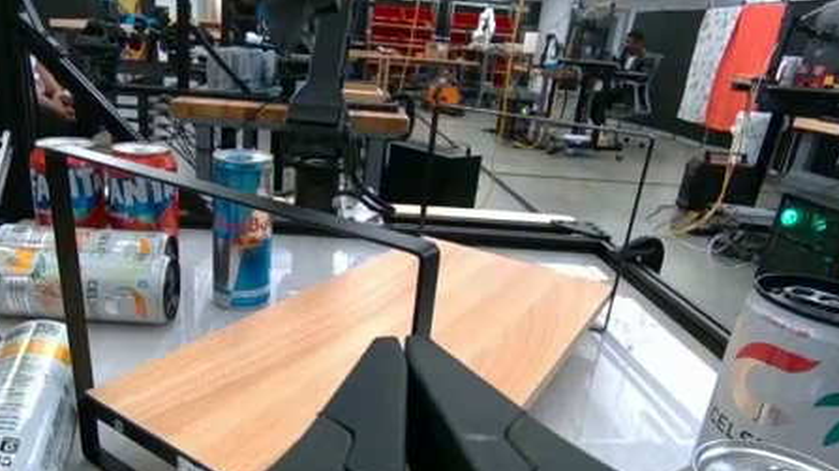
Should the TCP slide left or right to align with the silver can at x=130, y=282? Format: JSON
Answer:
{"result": "left"}
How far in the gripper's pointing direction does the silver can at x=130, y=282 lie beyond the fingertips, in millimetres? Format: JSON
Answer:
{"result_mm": 356}
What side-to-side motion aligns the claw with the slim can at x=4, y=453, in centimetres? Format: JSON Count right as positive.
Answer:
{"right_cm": -16.2}
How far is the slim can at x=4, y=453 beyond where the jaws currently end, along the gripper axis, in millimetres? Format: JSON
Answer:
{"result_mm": 128}
